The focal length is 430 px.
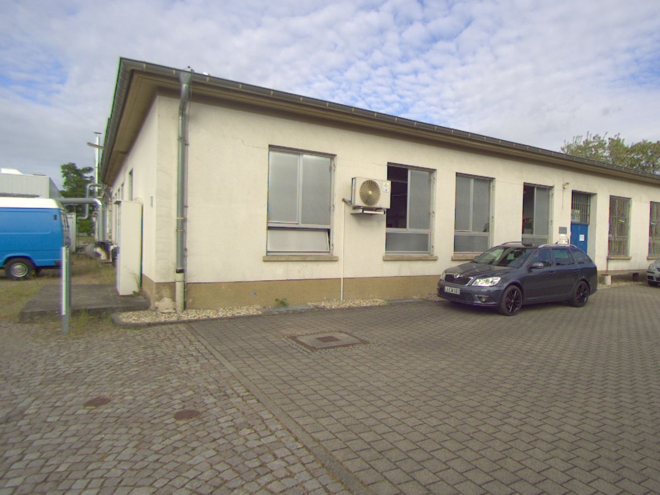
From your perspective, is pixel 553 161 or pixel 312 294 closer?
pixel 312 294

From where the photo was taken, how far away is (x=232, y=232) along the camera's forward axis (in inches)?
345

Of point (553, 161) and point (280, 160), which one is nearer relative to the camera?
point (280, 160)

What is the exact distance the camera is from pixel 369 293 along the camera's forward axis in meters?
10.4

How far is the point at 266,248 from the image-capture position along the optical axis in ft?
30.4

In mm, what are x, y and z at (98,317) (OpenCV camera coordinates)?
(-4104, 1196, 8017)

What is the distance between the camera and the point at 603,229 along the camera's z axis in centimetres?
1530

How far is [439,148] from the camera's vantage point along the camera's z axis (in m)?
11.3

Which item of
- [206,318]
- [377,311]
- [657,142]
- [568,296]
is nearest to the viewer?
[206,318]

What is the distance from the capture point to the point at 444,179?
11409mm

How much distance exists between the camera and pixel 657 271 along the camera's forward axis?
1389cm

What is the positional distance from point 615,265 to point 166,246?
53.0ft

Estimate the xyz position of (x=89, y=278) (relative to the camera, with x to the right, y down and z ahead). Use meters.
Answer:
(-7.09, 0.90, 13.32)

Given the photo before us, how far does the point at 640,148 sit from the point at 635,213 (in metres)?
35.3

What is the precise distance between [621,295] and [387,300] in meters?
6.70

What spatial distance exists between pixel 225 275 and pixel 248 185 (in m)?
1.81

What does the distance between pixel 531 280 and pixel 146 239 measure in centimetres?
803

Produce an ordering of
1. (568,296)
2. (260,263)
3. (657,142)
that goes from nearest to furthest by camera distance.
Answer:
(260,263) < (568,296) < (657,142)

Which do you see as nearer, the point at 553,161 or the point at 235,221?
the point at 235,221

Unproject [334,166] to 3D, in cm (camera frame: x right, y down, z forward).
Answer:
(11, -179, 984)

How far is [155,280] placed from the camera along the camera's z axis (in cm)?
814

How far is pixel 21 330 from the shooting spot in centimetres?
703

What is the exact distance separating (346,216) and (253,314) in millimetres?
3249
